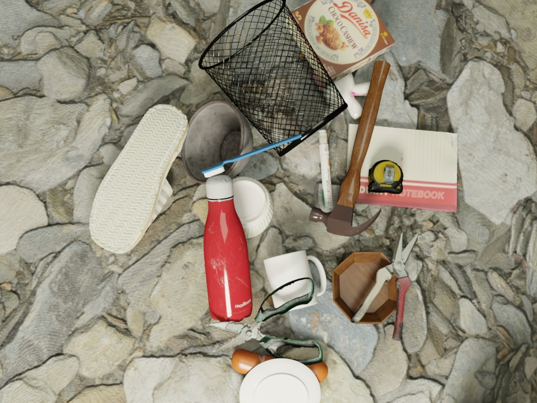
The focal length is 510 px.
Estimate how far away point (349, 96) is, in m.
0.938
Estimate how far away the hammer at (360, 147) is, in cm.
90.8
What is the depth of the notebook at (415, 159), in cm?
95.3
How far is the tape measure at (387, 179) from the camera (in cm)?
92.3
